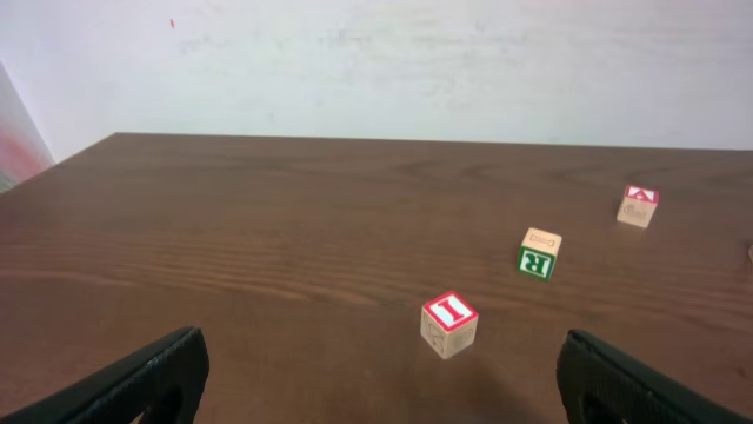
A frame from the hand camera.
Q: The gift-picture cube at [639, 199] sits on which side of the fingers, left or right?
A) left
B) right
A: B
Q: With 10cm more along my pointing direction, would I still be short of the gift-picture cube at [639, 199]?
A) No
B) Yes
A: B
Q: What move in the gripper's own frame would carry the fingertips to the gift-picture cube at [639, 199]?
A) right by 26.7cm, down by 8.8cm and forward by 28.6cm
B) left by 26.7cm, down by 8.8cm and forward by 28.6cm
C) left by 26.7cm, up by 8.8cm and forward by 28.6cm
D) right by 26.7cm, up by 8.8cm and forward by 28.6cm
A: A
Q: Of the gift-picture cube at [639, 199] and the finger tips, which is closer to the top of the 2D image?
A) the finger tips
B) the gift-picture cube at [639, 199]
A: B
